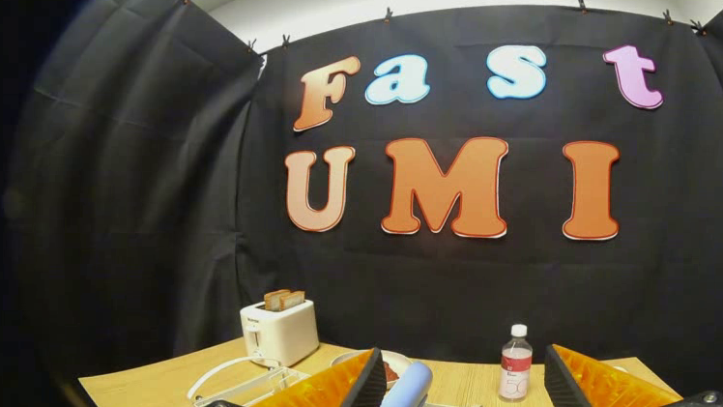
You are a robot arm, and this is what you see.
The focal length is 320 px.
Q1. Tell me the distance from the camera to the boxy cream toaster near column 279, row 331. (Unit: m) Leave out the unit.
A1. 0.650

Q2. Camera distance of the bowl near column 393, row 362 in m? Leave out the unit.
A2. 0.668

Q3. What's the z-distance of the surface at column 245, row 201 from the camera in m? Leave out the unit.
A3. 1.188

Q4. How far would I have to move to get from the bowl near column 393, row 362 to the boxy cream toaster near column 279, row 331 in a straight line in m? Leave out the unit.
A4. 0.281

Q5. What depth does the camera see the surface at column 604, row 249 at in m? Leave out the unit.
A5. 0.600

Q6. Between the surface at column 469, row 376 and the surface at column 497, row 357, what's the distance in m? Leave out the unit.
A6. 0.163

